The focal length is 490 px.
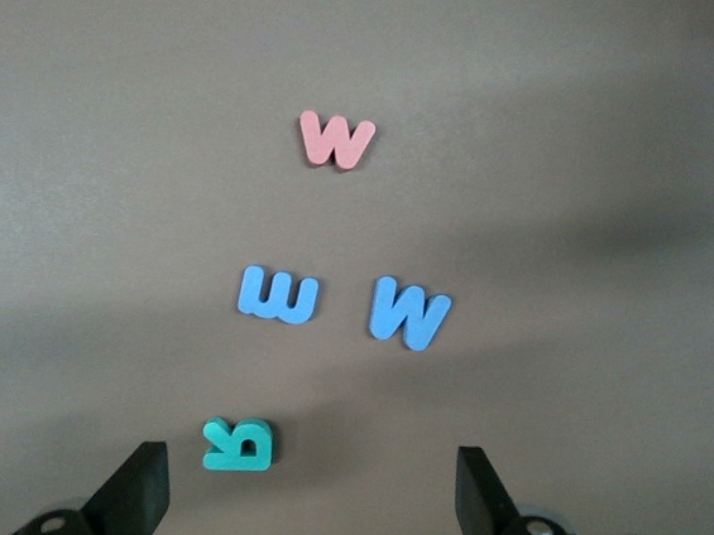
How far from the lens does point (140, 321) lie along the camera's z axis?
0.787ft

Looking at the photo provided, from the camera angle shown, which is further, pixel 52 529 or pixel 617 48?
pixel 617 48

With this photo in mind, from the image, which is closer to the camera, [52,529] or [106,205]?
[52,529]

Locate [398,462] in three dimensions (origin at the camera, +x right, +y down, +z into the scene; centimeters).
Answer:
(2.3, 10.6, 26.2)

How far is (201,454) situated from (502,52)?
0.257m

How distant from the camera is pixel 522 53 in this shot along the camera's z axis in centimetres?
25.1

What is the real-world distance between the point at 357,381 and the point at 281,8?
0.188 meters

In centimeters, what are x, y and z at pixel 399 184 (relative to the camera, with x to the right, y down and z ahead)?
(2.1, -4.2, 25.0)

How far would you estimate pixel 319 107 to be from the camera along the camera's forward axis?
0.242m

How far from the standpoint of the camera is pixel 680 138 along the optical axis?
26.5 cm

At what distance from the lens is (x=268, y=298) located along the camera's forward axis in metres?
0.246

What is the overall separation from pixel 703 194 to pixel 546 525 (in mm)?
241

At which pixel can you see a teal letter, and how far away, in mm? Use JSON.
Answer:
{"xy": [240, 444], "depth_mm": 243}

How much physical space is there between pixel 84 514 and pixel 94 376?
146mm

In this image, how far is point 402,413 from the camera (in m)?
0.260

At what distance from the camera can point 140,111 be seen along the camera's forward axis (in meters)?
0.232

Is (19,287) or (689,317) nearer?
(19,287)

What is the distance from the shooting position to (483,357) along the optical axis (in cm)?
26.3
